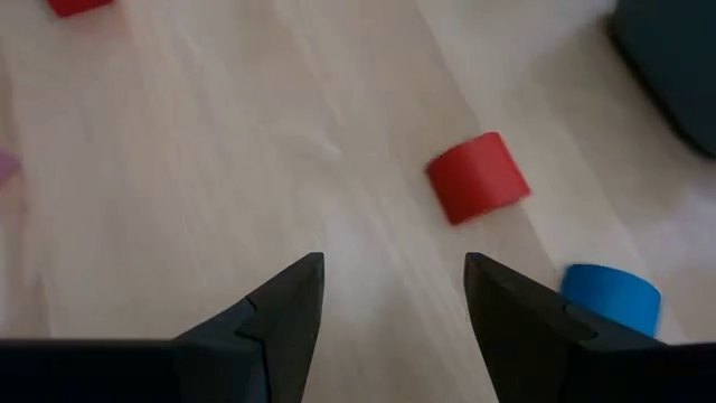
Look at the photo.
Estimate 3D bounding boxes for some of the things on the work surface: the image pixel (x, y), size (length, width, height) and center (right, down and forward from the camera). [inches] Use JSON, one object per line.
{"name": "red block", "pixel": [477, 177], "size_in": [1.2, 1.2, 0.8], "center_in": [1.9, -0.3, 6.0]}

